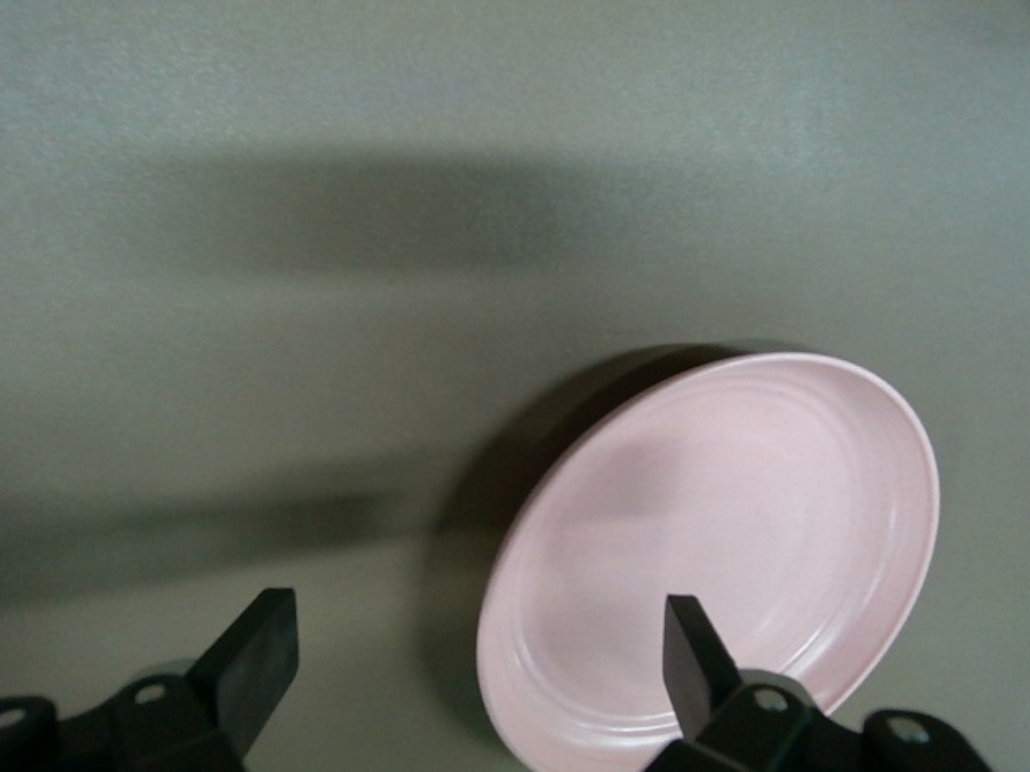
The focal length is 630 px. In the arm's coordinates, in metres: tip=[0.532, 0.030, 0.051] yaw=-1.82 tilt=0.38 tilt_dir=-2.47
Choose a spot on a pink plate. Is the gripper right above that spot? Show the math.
Pink plate: at (725, 546)
Spot straight below the gripper: (438, 521)
Offset right in the image ≈ 0.118 m
Offset up in the image ≈ -0.032 m
Image right, in the arm's axes = (cos(yaw), sin(yaw)) = (cos(-1.82), sin(-1.82)) = (-0.247, -0.969)
Image up, in the arm's axes = (-sin(yaw), cos(yaw)) = (0.969, -0.247)
Move = offset right * image right + offset up * image up = 0.118 * (-0.247, -0.969) + (-0.032) * (0.969, -0.247) = (-0.060, -0.106) m
Goal = tip + move = (0.532, 0.030) + (-0.060, -0.106) = (0.472, -0.076) m
Length of the move = sqrt((-0.060)^2 + (-0.106)^2) = 0.122 m
Lined up (within 0.02 m)? 0.122 >= 0.02, so no
